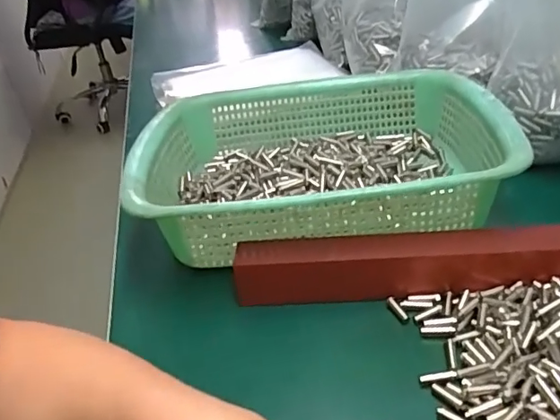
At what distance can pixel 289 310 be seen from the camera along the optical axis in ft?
1.208

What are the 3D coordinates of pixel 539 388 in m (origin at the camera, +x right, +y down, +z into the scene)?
(0.140, 0.095, 0.274)

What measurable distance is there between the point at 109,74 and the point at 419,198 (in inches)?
99.96

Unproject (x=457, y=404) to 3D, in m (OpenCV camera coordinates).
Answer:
(0.097, 0.105, 0.281)

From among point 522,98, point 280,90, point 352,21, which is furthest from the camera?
point 352,21

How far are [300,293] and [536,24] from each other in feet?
1.096

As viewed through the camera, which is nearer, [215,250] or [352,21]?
[215,250]

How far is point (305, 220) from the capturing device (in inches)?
14.02

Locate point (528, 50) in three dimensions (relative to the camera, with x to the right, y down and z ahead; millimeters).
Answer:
(243, -156, 469)

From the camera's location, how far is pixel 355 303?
35.9cm

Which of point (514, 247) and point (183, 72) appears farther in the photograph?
point (183, 72)

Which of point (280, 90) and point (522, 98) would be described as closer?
point (522, 98)

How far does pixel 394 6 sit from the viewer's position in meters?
0.622

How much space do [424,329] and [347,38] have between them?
469 mm

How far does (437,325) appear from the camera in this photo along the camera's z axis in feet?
1.078

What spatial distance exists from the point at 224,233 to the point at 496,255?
0.610 feet

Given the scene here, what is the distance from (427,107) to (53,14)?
2.162 metres

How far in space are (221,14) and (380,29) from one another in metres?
0.952

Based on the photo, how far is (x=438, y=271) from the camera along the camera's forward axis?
1.130ft

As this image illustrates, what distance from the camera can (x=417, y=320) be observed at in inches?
13.19

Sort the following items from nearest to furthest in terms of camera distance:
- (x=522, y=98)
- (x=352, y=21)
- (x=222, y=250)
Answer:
(x=222, y=250), (x=522, y=98), (x=352, y=21)

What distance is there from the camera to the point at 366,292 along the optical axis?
355 millimetres

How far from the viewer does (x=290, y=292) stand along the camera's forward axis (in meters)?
0.360
